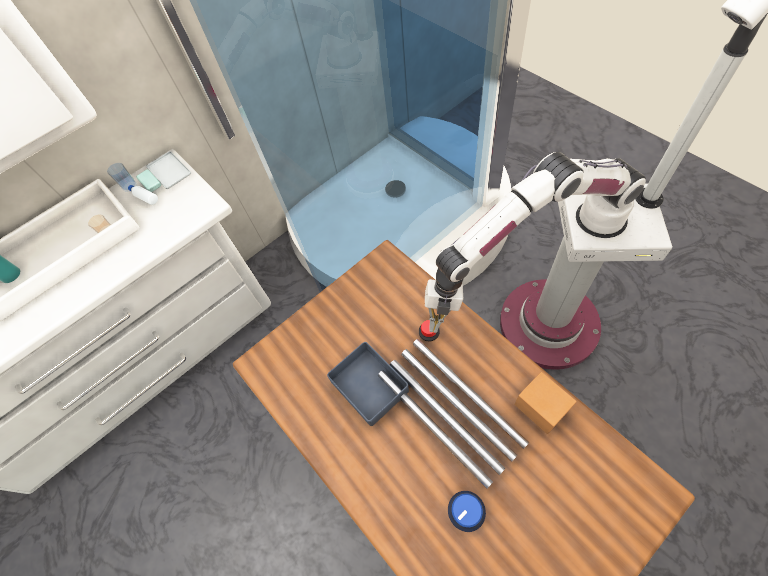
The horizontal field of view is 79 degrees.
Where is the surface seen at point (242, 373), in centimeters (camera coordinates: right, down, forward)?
(-45.8, 27.6, 151.0)

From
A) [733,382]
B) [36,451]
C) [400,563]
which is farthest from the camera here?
[733,382]

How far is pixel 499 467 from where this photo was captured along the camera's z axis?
126.2 centimetres

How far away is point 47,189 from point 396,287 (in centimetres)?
136.8

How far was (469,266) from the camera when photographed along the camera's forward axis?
1174 millimetres

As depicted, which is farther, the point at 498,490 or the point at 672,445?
the point at 672,445

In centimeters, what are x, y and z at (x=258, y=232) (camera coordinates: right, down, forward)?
(-72.0, -31.9, 267.9)

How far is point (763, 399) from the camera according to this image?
2.081m

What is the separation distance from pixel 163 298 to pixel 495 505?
1477 millimetres

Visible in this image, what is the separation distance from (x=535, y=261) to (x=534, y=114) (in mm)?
1178

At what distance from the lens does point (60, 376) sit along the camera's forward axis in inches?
72.13

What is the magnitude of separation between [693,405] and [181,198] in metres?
2.376

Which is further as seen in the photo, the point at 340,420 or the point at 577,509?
the point at 340,420

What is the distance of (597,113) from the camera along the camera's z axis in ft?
10.070

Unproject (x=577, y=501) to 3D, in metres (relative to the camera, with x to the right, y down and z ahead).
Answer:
(0.510, 0.562, 1.230)

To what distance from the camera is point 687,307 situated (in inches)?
91.88

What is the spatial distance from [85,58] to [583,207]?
1752 mm

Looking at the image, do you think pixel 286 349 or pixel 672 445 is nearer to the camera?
pixel 286 349

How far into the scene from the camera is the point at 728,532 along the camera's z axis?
6.060ft

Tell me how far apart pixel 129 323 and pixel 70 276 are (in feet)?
0.914

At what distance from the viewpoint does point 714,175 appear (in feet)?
8.933

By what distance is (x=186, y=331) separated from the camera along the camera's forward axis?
84.07 inches

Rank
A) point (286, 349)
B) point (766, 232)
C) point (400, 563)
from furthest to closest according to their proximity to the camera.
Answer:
point (766, 232) > point (286, 349) > point (400, 563)
